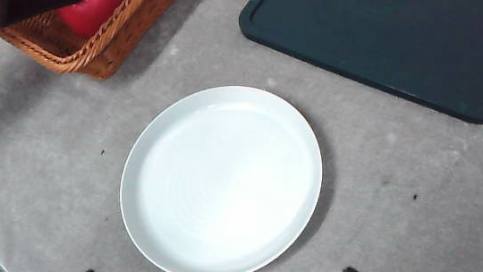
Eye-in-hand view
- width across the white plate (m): 0.185
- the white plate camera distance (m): 0.370
